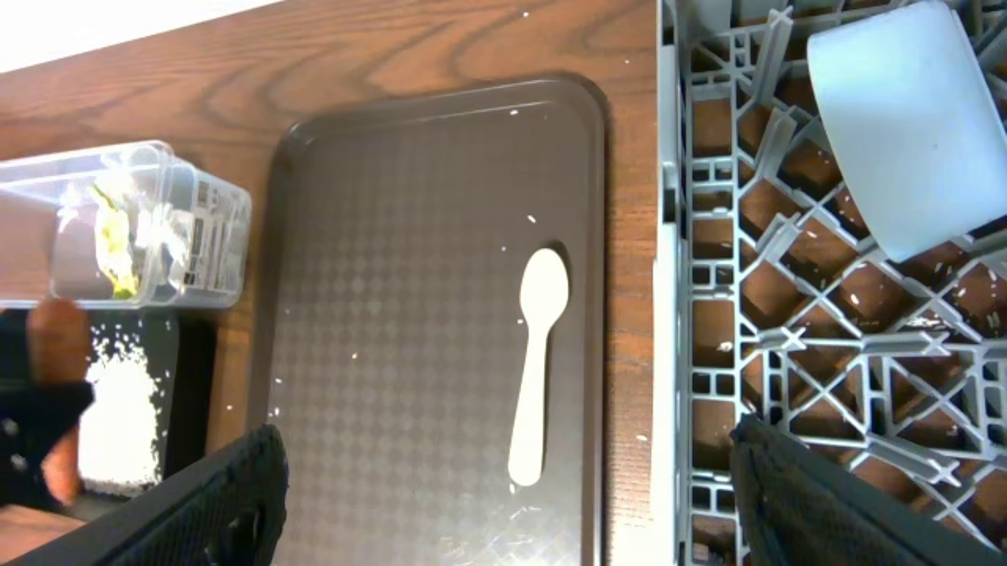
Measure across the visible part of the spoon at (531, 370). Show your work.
Real size ~ 16.0 cm
Endpoints: (515, 481), (550, 251)
Size in pixels = sqrt((550 - 515)**2 + (481 - 251)**2) = 233 px
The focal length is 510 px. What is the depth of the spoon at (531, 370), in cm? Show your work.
Depth = focal length * real size / size in pixels = 510 * 16.0 / 233 = 35.0 cm
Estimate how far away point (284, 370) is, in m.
0.435
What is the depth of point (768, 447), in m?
0.086
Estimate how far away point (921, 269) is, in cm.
28.3
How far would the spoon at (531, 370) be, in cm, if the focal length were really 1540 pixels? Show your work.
Depth = focal length * real size / size in pixels = 1540 * 16.0 / 233 = 105.8 cm
